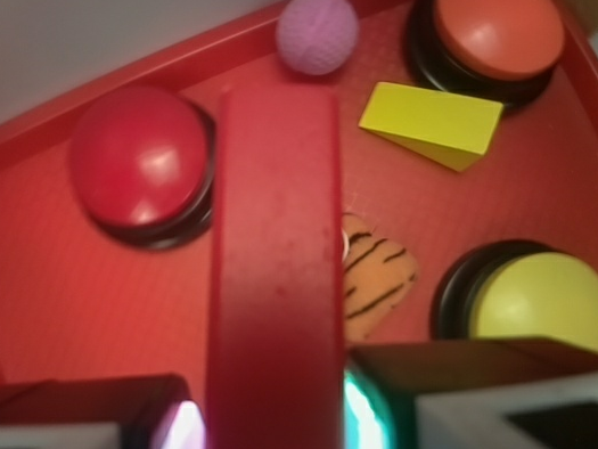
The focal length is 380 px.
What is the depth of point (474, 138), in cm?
17.5
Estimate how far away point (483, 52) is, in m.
0.166
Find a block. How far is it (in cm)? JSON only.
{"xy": [449, 128], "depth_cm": 18.1}
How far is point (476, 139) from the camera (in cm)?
17.4
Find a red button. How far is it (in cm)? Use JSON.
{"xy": [138, 153], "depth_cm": 17.8}
